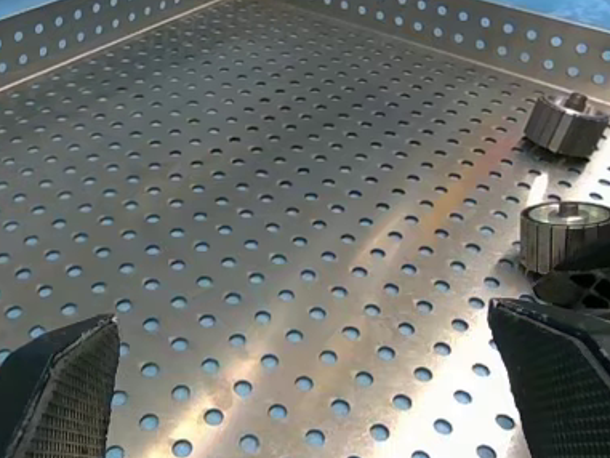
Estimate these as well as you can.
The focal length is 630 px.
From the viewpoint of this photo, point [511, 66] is 42.1 centimetres away.
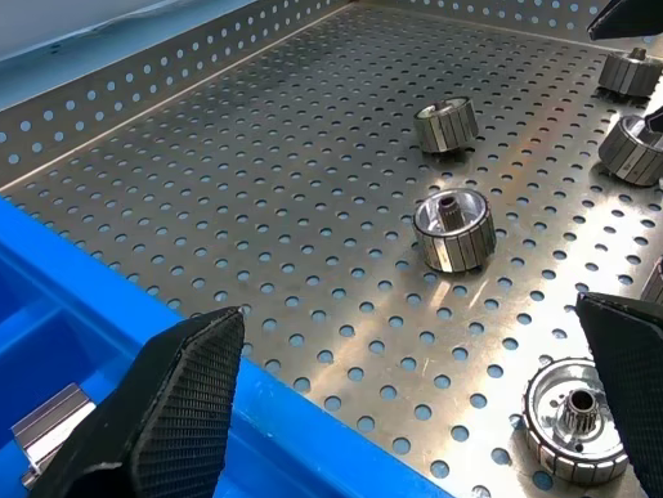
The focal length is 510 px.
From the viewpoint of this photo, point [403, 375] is 19.9 centimetres away.
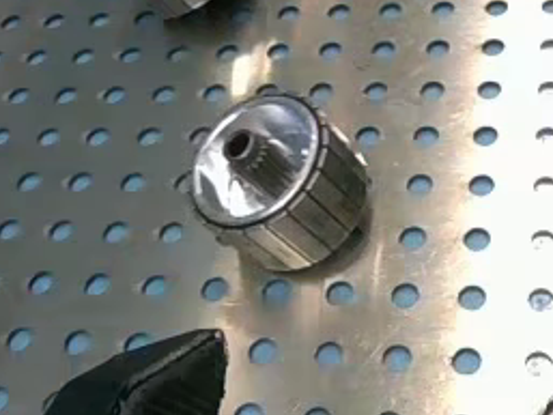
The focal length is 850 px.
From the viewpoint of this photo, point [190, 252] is 21.3 centimetres away.
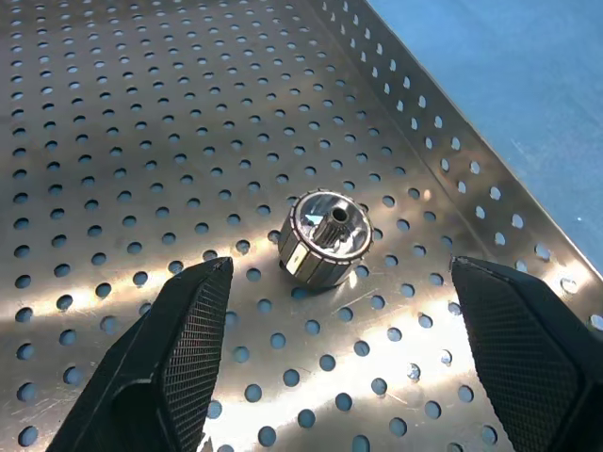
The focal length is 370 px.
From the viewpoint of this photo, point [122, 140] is 21.7 centimetres away.
